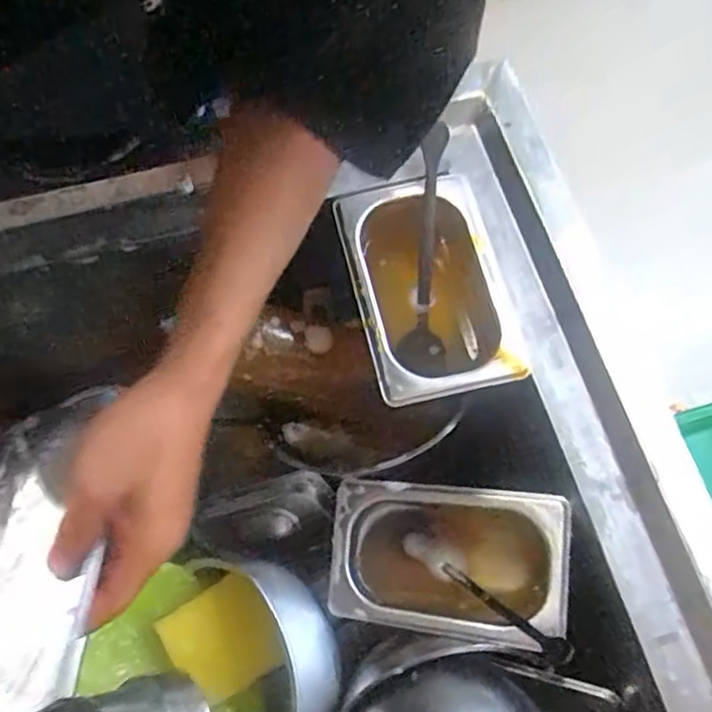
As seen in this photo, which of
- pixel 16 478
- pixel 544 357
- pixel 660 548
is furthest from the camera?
pixel 544 357

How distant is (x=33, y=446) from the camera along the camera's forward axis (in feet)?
1.125

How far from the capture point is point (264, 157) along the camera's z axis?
35.9 centimetres

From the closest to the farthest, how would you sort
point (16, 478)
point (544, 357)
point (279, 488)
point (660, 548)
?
1. point (16, 478)
2. point (660, 548)
3. point (544, 357)
4. point (279, 488)

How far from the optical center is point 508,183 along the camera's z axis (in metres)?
0.564

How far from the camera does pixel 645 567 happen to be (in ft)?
1.515

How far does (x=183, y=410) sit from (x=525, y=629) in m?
0.309

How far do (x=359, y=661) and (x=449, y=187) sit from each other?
1.306 ft

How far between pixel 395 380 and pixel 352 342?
0.394 ft

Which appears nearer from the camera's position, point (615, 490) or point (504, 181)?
point (615, 490)

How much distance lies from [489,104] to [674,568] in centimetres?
39.4

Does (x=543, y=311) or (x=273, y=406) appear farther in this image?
(x=273, y=406)

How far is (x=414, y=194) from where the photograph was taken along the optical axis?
0.560 meters

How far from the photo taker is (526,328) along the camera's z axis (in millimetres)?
527

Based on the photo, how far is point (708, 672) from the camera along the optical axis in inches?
17.23

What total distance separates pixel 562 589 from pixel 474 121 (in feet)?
1.265

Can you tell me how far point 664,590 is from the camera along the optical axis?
18.00 inches

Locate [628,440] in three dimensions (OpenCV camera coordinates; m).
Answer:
(0.195, 0.062, 0.487)

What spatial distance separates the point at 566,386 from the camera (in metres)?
0.504

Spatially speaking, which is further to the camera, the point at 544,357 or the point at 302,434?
the point at 302,434

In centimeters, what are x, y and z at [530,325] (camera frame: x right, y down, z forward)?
(13.4, -2.2, 52.6)

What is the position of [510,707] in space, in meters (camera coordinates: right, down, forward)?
(0.113, 0.256, 0.466)

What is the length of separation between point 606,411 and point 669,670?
179 millimetres
